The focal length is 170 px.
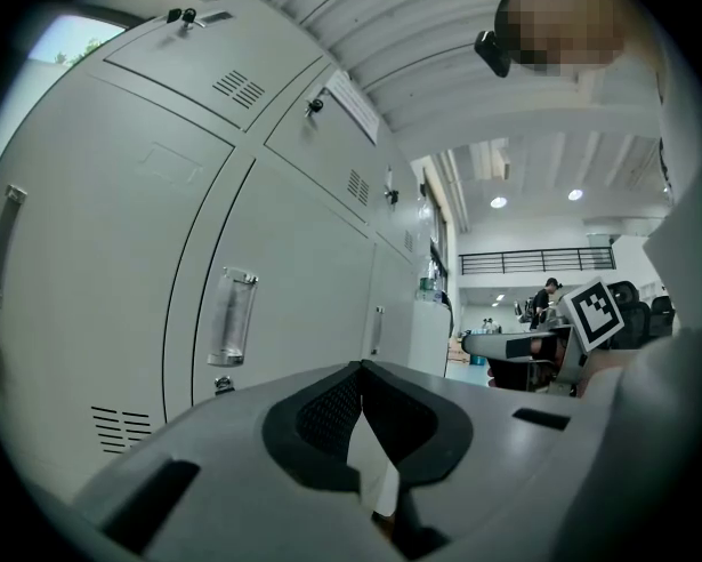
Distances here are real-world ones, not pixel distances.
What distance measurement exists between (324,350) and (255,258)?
0.178 metres

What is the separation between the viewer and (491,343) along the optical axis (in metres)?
0.156

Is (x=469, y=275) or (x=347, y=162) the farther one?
(x=469, y=275)

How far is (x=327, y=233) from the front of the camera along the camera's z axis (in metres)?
0.283

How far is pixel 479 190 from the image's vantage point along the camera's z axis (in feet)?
13.343

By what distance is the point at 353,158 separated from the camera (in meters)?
0.343

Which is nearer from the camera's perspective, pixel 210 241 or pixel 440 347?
pixel 210 241

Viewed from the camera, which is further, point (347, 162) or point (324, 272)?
point (347, 162)

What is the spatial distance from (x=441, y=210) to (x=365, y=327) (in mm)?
5774

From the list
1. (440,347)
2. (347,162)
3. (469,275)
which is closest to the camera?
(347,162)

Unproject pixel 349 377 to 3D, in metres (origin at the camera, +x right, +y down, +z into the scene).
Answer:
(-0.001, 0.054, 0.090)

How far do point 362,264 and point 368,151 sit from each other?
1.023 ft

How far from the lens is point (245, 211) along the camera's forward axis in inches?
7.13

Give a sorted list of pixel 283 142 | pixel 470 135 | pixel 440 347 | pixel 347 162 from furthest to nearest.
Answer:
1. pixel 470 135
2. pixel 440 347
3. pixel 347 162
4. pixel 283 142

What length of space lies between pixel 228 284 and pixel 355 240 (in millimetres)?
242

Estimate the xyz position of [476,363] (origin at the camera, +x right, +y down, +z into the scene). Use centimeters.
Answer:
(287.9, 192.8, 324.9)

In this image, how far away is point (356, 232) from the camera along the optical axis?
0.347 meters

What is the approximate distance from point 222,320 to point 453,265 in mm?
5835

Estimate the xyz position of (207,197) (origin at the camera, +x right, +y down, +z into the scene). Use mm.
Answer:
(-157, -91, 145)

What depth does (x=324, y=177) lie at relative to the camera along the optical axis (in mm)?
278

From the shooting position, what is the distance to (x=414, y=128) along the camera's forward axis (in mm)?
1186

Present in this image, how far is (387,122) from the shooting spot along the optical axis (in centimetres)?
126.3

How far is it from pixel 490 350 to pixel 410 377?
145 millimetres
